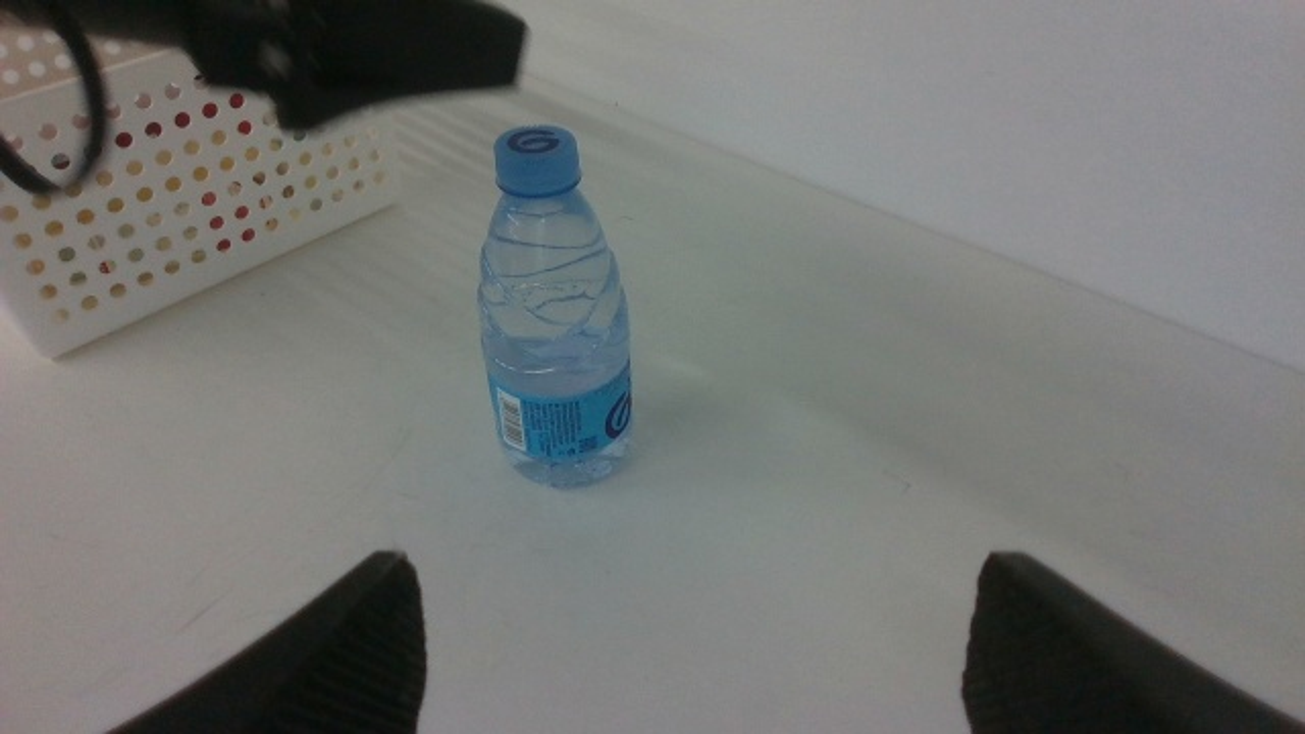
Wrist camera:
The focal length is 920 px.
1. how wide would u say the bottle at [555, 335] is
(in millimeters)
62
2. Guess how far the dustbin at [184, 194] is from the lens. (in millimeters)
514
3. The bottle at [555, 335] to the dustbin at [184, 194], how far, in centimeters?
27.2
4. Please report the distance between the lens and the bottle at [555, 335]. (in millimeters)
377
